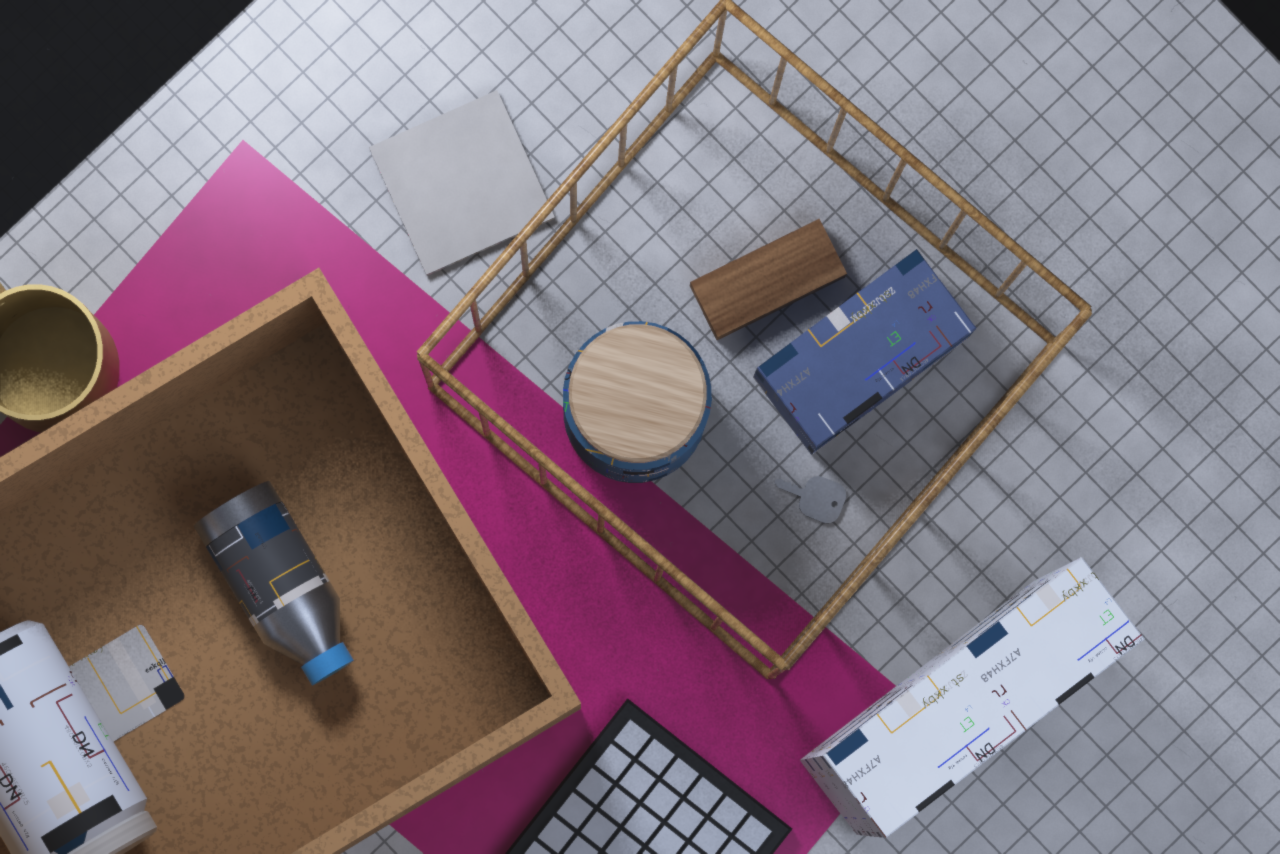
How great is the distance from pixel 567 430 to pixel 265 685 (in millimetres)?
248

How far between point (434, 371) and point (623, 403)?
0.128m

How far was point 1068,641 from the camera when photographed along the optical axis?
285.9cm

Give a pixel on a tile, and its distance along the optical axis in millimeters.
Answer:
(460, 182), 3166 millimeters

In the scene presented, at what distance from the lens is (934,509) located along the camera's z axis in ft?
10.379

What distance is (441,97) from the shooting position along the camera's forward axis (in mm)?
3179

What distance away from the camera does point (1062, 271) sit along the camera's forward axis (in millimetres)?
3176

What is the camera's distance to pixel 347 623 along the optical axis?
315.0cm

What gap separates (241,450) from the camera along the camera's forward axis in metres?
3.157

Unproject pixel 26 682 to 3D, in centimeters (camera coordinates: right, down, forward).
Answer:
(-37.0, 15.4, 306.2)

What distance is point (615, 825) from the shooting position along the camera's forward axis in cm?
313.2

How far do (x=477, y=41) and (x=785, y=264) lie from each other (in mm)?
240

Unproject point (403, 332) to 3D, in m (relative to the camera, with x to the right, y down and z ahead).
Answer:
(-0.147, -0.059, 3.167)

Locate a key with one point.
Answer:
[817, 498]

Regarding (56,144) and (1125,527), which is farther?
(56,144)

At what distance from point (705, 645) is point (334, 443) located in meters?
0.263

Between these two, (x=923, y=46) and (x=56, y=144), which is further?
(x=56, y=144)

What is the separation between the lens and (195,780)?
10.307 feet
